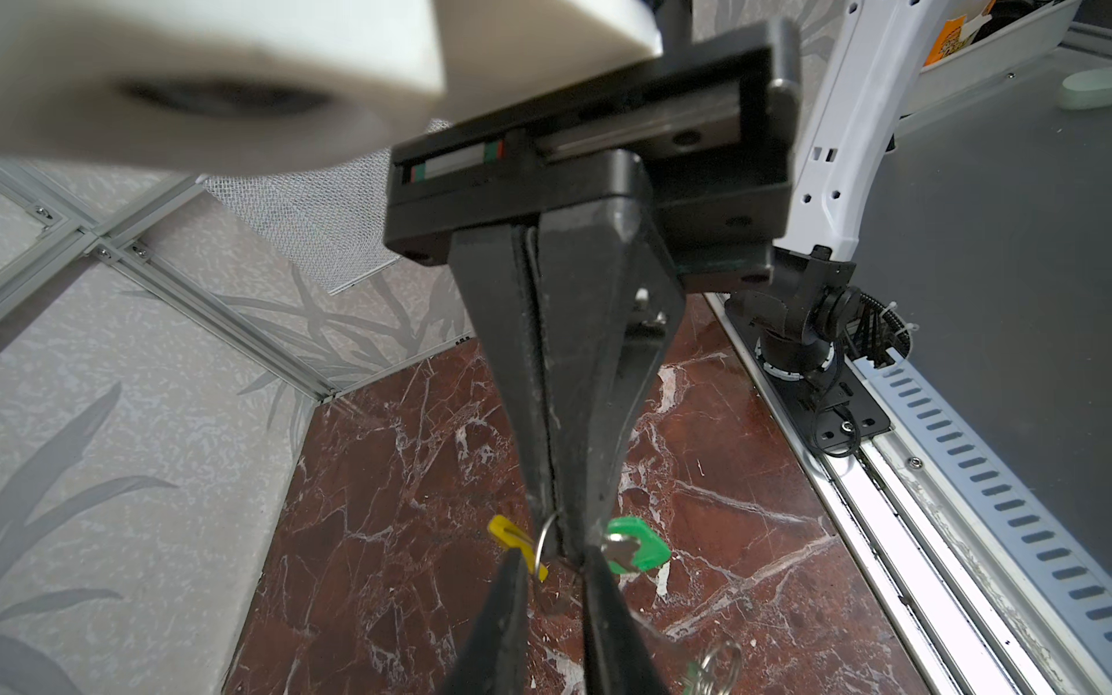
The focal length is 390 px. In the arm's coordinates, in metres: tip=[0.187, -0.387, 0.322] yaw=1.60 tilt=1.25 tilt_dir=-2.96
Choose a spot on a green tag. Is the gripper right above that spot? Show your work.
Green tag: at (639, 531)
Spot straight below the gripper: (551, 571)
Offset right in the picture ~ 0.017 m
Offset up in the picture ~ 0.014 m
Picture right, in the arm's axes = (cos(yaw), sin(yaw)) = (cos(1.60), sin(1.60)) = (-0.029, 1.000)
Picture up, in the arm's axes = (-sin(yaw), cos(yaw)) = (-1.000, -0.029)
Move = offset right * picture right + offset up * picture up = 0.017 * (-0.029, 1.000) + 0.014 * (-1.000, -0.029) = (-0.014, 0.017) m
New position = tip + move = (0.187, -0.387) + (-0.014, 0.017) = (0.173, -0.370) m
Distance to move = sqrt((-0.014)**2 + 0.017**2) = 0.022 m
Lined up (within 0.02 m)? 0.022 >= 0.02, so no
